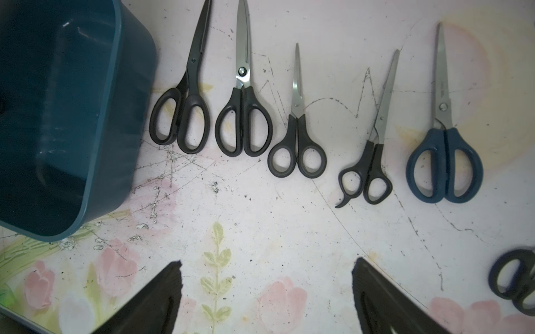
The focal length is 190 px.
Question: How far back from the lens is the small black scissors at x=188, y=85?
Answer: 22.4 cm

Question: How far back from the lens is the blue-handled scissors at x=443, y=142?
Answer: 18.6 cm

Question: How far back from the lens is the slim black scissors at x=242, y=103?
Answer: 21.6 cm

Question: From the wrist camera view, is the small black scissors at x=188, y=85 on the gripper's left side? Write 1 for yes and 0 for no.
Answer: 1

